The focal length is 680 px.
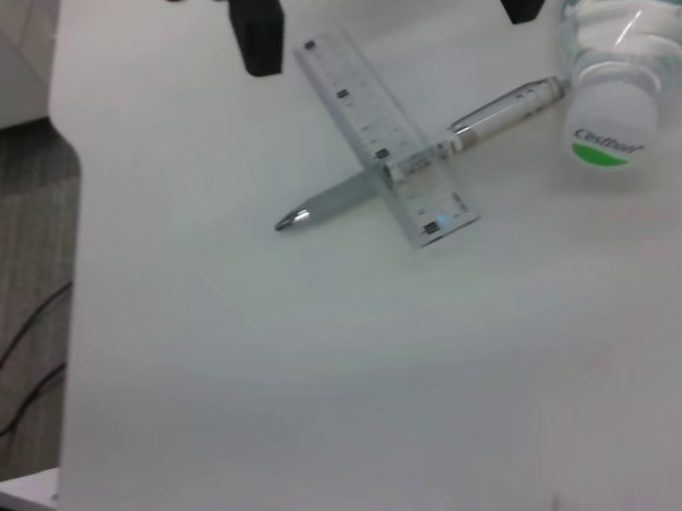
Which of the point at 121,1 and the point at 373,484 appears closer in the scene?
the point at 373,484

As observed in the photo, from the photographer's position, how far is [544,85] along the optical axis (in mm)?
297

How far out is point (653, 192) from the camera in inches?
10.53

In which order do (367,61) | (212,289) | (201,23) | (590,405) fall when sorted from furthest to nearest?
1. (201,23)
2. (367,61)
3. (212,289)
4. (590,405)

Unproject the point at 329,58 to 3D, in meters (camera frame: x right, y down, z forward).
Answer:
(-0.006, -0.100, 0.349)

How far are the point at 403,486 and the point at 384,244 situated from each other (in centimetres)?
9.9

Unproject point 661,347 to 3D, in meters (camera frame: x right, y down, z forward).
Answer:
(0.110, 0.031, 0.237)

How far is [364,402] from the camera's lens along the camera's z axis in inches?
10.00

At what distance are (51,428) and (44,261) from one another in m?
0.357

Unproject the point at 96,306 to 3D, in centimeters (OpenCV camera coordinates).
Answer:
(-11.0, 2.3, 31.1)

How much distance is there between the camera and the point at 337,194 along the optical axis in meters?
0.299

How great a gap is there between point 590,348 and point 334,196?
12.2 cm

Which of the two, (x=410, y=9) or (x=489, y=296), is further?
(x=410, y=9)

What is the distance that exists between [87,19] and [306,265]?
24.7cm

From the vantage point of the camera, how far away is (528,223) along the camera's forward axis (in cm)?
27.5

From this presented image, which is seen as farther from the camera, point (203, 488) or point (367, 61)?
point (367, 61)

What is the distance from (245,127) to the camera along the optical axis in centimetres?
34.4

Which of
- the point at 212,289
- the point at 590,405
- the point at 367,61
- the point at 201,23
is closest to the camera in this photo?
the point at 590,405

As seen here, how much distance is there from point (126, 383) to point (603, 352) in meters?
0.186

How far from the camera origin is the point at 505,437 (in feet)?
0.769

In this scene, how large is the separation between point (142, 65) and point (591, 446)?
0.306m

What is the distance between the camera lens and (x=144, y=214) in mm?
331

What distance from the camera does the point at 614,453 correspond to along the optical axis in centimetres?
22.3
